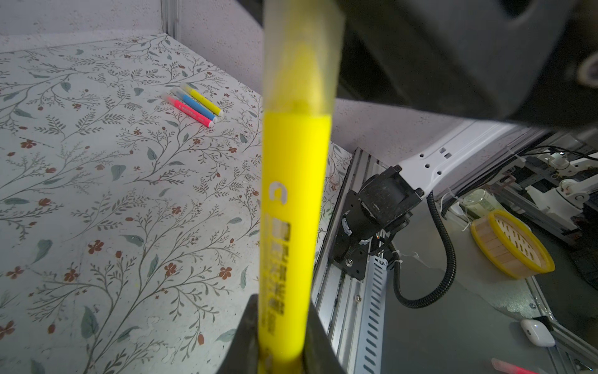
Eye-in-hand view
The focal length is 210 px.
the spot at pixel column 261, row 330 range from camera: 6.4 cm
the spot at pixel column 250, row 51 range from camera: 65.8 cm
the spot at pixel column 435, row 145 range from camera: 32.4 cm
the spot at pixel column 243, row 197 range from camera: 40.0 cm
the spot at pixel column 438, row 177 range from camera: 31.4 cm
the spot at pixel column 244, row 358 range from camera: 6.1 cm
